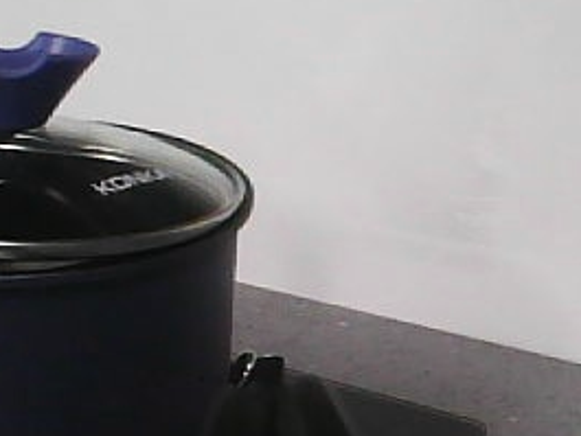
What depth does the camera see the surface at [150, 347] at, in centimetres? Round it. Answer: About 35 cm
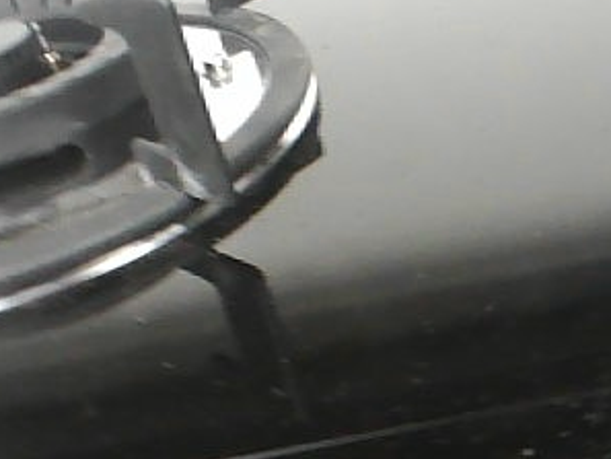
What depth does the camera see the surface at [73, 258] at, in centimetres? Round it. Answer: About 26 cm
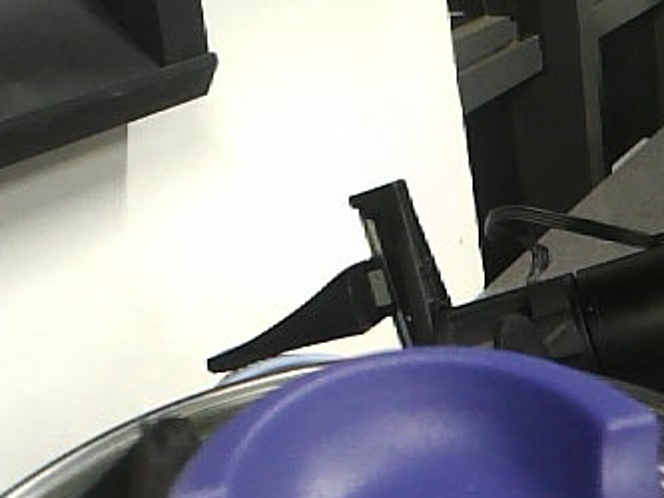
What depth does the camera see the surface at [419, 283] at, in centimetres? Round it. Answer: About 36 cm
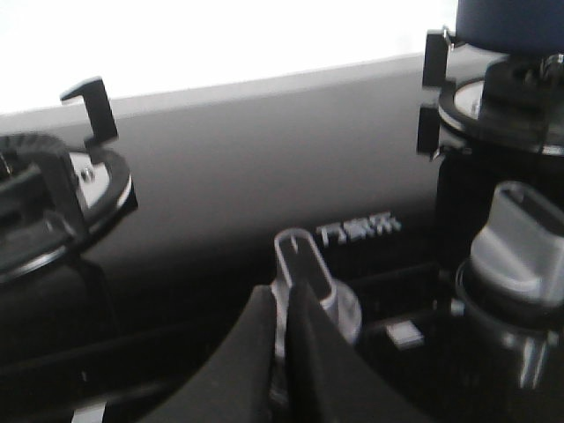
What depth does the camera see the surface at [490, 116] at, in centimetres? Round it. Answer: About 36 cm
